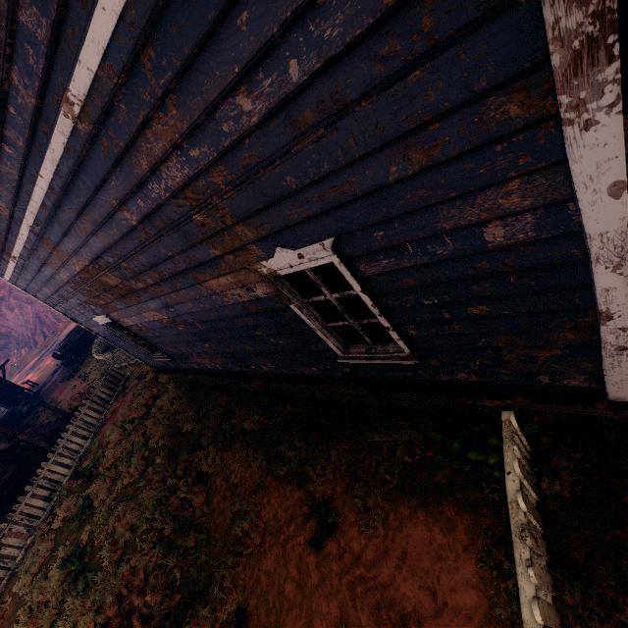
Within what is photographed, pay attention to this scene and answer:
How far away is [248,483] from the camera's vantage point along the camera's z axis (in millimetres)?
6145

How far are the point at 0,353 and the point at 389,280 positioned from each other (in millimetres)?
64797

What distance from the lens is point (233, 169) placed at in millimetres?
2160

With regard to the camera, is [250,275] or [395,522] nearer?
[250,275]

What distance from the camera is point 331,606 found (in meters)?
4.01

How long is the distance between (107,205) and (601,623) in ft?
18.9

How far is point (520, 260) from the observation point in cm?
190

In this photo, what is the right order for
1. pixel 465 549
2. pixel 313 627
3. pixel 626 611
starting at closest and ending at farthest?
pixel 626 611 < pixel 465 549 < pixel 313 627

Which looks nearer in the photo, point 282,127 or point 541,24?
point 541,24

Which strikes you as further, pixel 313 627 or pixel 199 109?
pixel 313 627

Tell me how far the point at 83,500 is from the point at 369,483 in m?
8.91

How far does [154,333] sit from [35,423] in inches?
740

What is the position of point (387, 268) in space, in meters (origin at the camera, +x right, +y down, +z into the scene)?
(0.55, -0.34, 2.36)

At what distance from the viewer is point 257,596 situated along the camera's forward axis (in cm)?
479

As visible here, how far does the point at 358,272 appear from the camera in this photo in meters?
2.52

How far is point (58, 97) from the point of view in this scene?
220 cm

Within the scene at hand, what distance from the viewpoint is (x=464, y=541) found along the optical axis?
11.5 ft

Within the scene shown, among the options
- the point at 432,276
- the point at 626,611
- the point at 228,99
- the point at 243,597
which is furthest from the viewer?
the point at 243,597

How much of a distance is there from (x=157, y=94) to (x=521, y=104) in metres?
1.95

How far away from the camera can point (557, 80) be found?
1191 mm

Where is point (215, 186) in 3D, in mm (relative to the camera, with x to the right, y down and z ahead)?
(-741, -955, 2359)

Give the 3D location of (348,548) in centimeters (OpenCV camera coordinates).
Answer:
(48, 319, 429)

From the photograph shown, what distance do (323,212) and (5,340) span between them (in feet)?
212
